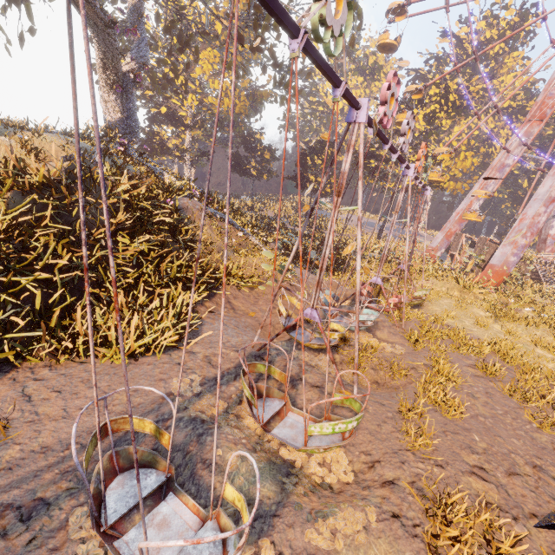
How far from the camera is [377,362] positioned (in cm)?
879

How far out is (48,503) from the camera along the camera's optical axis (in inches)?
145

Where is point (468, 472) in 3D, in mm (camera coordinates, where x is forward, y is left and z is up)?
(5082, -3502, -3565)

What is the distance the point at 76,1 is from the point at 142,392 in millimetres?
14020

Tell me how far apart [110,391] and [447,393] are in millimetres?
8198

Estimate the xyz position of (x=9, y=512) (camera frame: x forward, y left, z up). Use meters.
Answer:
(3.44, 3.32, -2.92)

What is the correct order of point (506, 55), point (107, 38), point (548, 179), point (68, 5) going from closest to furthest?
point (68, 5) < point (107, 38) < point (548, 179) < point (506, 55)

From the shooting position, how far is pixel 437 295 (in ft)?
58.2

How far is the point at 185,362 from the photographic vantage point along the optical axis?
6.69m

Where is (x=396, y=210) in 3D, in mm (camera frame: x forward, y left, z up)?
(10836, -4656, 2624)

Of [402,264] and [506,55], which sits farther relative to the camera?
[506,55]

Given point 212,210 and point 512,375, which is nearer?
point 512,375

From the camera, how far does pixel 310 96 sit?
6175 cm

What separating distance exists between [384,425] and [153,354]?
5520 millimetres

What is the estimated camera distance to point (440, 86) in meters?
31.1

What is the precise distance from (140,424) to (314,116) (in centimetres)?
7050

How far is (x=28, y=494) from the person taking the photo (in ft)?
12.1

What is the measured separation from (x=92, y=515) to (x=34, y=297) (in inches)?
192

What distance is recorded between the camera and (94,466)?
423cm

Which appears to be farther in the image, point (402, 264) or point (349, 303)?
point (402, 264)

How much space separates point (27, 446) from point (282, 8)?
6.83m

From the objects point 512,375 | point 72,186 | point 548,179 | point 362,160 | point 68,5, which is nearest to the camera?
point 68,5

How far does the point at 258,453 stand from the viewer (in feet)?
16.9
